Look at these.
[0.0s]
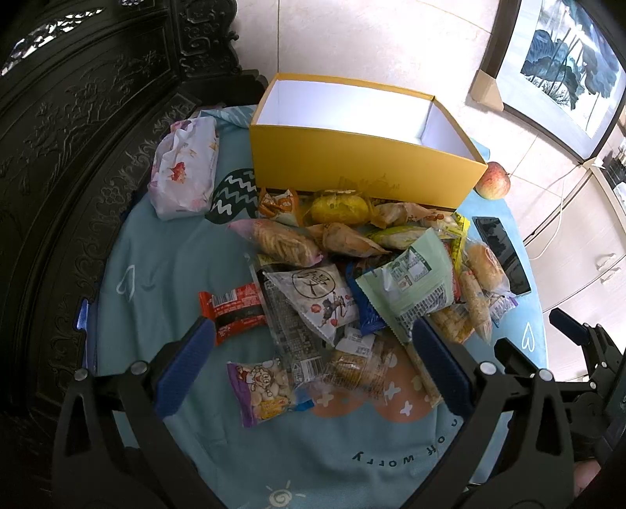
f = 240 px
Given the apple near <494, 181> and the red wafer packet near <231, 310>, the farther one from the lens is the apple.
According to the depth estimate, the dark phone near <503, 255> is 32 centimeters from the camera.
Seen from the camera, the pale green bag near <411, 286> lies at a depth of 21 centimeters.
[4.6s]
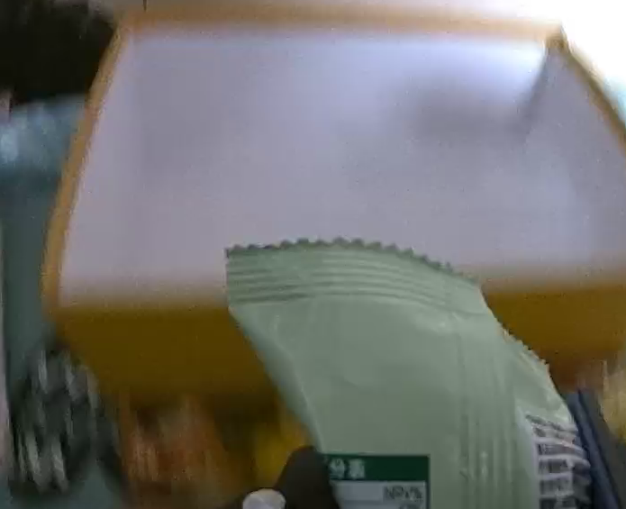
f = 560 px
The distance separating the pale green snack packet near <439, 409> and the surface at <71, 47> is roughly 41 centimeters.
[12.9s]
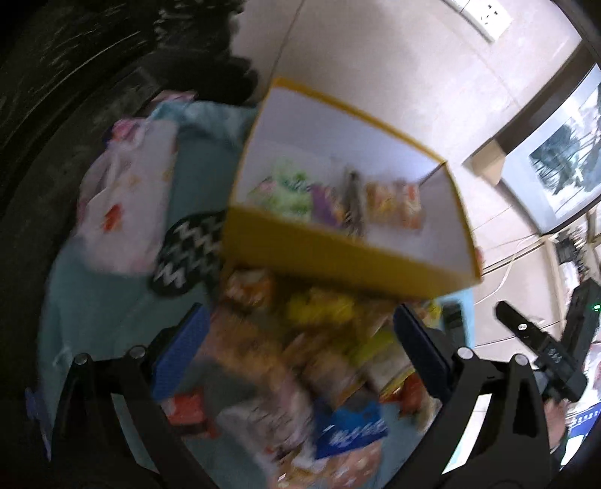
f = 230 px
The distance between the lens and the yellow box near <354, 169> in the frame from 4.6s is 43 centimeters.
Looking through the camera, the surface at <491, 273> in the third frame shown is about 90 centimeters away.
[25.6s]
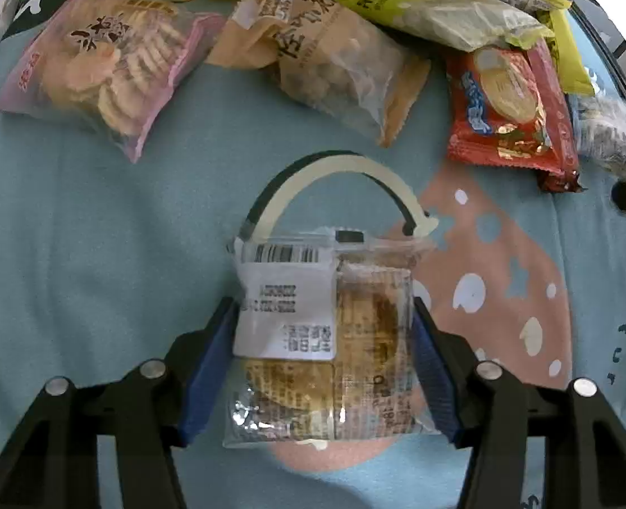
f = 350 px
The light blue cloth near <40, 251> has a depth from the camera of 11 centimeters.
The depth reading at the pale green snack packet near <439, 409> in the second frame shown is 9 centimeters.
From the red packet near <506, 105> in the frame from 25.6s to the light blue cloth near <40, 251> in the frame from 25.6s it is 21 centimeters.
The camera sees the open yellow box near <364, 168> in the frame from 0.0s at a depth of 30 centimeters.
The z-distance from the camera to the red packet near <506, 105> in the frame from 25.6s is 12 centimeters.
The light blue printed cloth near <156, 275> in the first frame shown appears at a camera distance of 27 centimeters.
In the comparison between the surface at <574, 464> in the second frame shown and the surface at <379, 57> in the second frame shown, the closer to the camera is the surface at <574, 464> in the second frame shown.
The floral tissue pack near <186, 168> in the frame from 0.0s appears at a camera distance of 31 centimeters.
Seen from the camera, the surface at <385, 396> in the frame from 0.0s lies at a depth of 22 centimeters.
